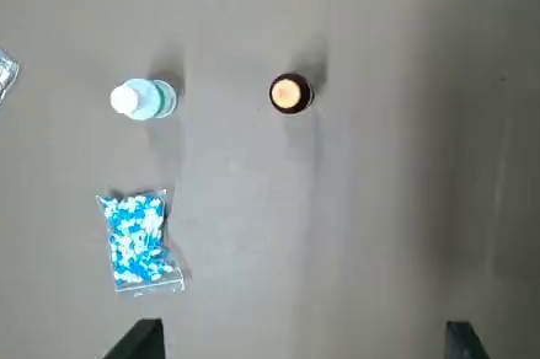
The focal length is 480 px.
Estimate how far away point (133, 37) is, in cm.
58.1
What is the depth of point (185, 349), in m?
0.64
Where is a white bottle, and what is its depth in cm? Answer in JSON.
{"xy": [140, 98], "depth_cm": 50.6}
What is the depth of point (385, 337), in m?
0.63
